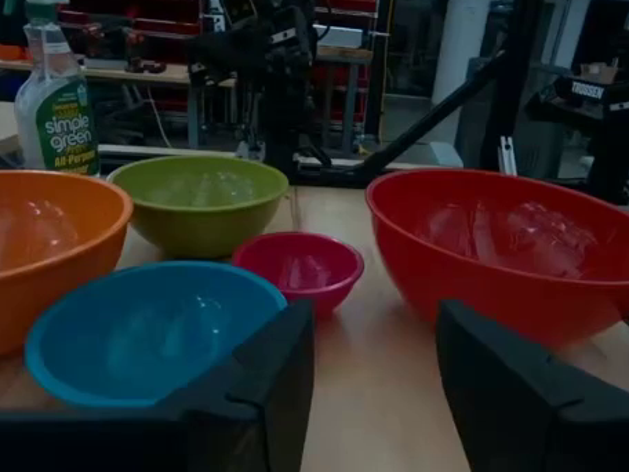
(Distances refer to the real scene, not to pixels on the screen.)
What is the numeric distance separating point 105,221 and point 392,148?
0.484 m

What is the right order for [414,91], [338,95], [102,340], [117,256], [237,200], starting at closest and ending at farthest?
[102,340] < [117,256] < [237,200] < [338,95] < [414,91]

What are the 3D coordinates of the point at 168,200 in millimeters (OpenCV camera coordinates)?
(-173, -42, 549)

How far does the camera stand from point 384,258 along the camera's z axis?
369 millimetres

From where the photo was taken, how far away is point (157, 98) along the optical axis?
12.441 ft

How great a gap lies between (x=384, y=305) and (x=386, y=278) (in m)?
0.058

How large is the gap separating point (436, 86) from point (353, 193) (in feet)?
15.934

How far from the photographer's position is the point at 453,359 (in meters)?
0.091

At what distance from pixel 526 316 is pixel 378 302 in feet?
0.525

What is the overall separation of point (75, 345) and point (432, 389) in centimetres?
25.2

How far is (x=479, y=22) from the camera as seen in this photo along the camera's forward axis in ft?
15.587

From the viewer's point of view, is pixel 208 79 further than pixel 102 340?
Yes

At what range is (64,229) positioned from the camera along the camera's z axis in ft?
1.420

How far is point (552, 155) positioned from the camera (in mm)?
1740

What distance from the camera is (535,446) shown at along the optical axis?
62 millimetres

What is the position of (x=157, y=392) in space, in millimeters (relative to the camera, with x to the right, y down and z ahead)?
(-107, 107, 310)

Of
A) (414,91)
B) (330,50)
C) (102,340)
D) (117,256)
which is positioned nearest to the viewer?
(102,340)

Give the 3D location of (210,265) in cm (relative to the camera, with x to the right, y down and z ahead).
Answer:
(-8.0, 2.3, 35.0)

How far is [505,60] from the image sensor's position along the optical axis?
26.47 inches

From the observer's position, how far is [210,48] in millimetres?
517

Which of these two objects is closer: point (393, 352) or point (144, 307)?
point (144, 307)

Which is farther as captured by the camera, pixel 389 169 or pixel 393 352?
pixel 389 169

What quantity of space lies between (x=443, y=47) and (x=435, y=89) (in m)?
0.449
